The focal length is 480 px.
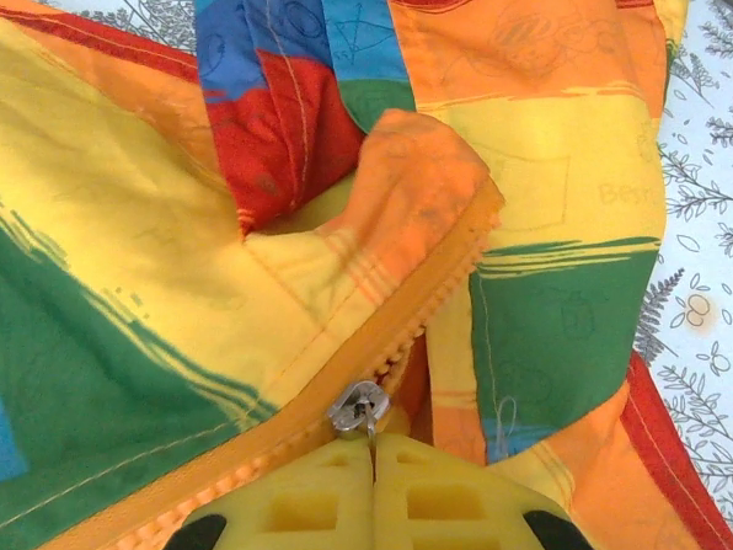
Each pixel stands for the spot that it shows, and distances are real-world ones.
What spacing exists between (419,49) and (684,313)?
0.148 metres

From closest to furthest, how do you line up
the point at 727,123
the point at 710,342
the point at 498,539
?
the point at 498,539, the point at 710,342, the point at 727,123

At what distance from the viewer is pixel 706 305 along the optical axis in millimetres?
195

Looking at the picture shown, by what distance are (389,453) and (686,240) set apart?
18.5 centimetres

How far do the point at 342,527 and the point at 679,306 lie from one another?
188 mm

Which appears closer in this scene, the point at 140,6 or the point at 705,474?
the point at 705,474

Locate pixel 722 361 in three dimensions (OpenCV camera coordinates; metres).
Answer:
(0.142, 0.034, 0.189)

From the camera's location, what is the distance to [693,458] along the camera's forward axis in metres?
0.179

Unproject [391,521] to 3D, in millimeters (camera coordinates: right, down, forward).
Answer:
(3, 32, 61)

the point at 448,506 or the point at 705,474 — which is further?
the point at 705,474

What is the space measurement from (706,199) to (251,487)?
224 millimetres

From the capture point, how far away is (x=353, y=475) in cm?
7.3

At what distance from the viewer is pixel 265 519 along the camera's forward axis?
0.065m

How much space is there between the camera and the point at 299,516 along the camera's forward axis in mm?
72

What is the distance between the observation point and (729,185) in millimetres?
209

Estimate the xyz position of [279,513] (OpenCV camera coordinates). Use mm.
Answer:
(-13, 35, 70)

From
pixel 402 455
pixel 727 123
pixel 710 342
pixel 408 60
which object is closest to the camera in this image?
pixel 402 455

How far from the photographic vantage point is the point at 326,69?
0.159 metres

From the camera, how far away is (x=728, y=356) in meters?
0.189

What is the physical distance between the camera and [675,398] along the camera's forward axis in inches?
7.26

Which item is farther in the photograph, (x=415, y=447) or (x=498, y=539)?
(x=415, y=447)

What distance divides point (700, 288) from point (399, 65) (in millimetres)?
152

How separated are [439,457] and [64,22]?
0.706ft
